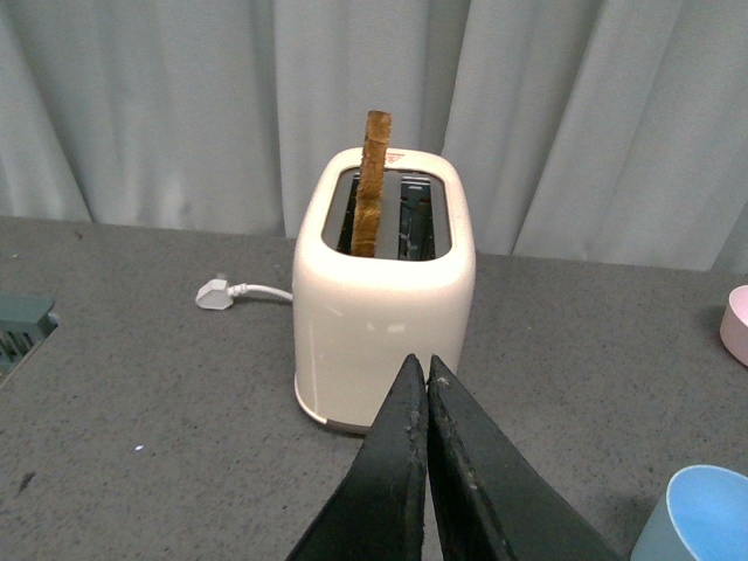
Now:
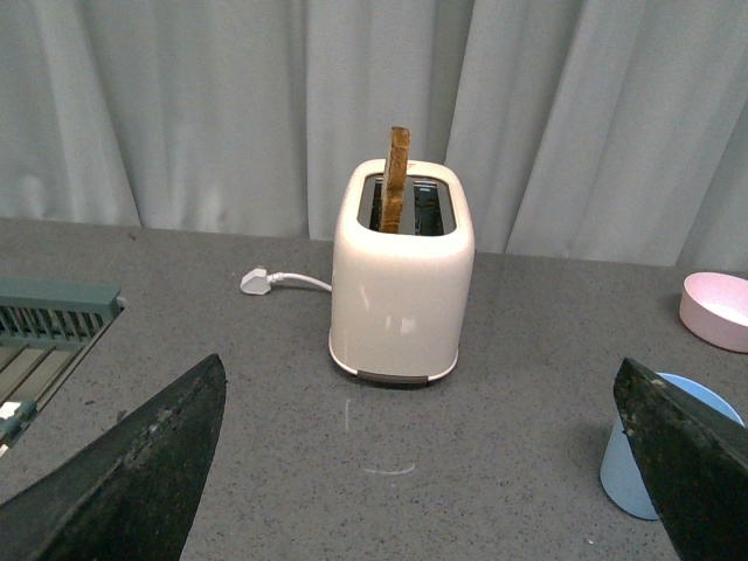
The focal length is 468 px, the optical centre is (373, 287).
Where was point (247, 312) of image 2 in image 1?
[202, 333]
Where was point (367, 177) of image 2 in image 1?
[342, 172]
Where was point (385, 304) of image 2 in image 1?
[357, 346]
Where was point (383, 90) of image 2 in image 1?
[368, 61]
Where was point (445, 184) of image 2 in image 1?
[441, 181]
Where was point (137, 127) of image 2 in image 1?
[77, 105]
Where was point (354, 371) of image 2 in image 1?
[323, 419]
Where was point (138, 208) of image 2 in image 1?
[87, 200]
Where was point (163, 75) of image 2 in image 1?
[100, 41]
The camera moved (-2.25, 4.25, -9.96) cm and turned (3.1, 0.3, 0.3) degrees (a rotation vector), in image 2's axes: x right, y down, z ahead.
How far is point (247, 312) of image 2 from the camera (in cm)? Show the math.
In image 1: (202, 333)
Lens distortion: small
Corrected for the turn = (202, 333) rotated by (-3.1, -0.3, -0.3) degrees = (198, 360)
Parallax in x = 198 − 247 = -49 px
Pixels from centre = 198 − 373 = -175 px
Depth = (focal length × move right − pixels from centre × move ahead) ÷ parallax = (468 × (-2.25) − (-175) × (-9.96)) ÷ (-49) = (-1053 − 1743) ÷ (-49) = -2796 ÷ (-49) = 57.1 cm
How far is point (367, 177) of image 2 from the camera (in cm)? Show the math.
In image 1: (342, 172)
Lens distortion: small
Corrected for the turn = (342, 172) rotated by (-3.1, -0.3, -0.3) degrees = (339, 199)
Parallax in x = 339 − 367 = -28 px
Pixels from centre = 339 − 373 = -34 px
Depth = (focal length × move right − pixels from centre × move ahead) ÷ parallax = (468 × (-2.25) − (-34) × (-9.96)) ÷ (-28) = (-1053 − 338.64) ÷ (-28) = -1391.64 ÷ (-28) = 49.7 cm
